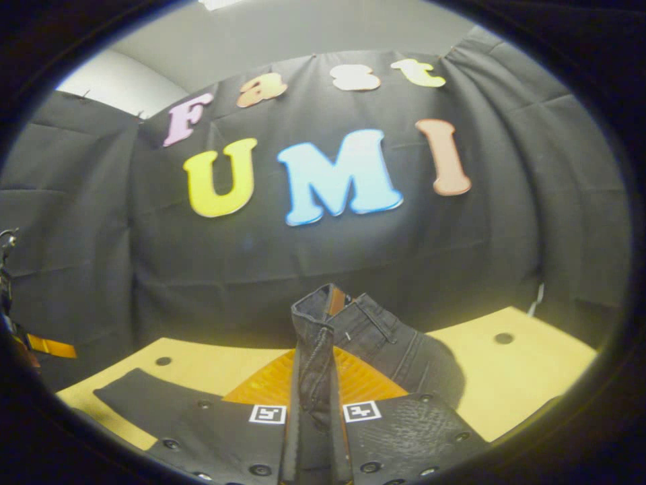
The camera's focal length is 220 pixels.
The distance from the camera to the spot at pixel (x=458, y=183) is 62.8 cm.
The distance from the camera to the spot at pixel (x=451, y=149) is 62.4 cm.
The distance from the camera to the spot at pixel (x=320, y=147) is 69.8 cm.
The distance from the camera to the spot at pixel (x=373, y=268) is 69.3 cm.
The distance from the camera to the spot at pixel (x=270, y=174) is 72.0 cm.
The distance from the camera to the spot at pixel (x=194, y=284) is 72.9 cm.
